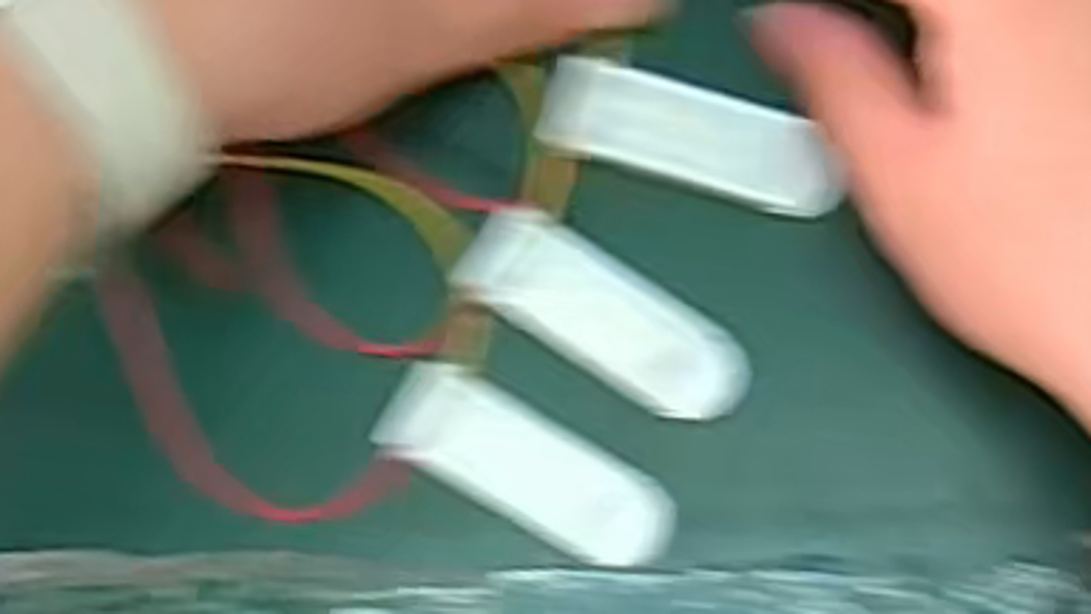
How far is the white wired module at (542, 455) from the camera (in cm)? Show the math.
Endpoints: (394, 396), (667, 548)
Physical size ≈ 6.5 cm
Apparent size = sqrt((667 - 394)^2 + (548 - 396)^2) = 312 px
Focal length ≈ 1610 px
Distance from the camera = focal length * physical size / apparent size = 1610 * 6.5 / 312 = 33.5 cm
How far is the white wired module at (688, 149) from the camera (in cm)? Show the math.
Endpoints: (545, 97), (841, 184)
Physical size ≈ 6.6 cm
Apparent size = sqrt((841 - 545)^2 + (184 - 97)^2) = 309 px
Distance from the camera = focal length * physical size / apparent size = 1610 * 6.6 / 309 = 34.4 cm
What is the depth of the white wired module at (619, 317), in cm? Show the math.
Endpoints: (473, 239), (740, 404)
Physical size ≈ 6.6 cm
Apparent size = sqrt((740 - 473)^2 + (404 - 239)^2) = 314 px
Distance from the camera = focal length * physical size / apparent size = 1610 * 6.6 / 314 = 33.8 cm
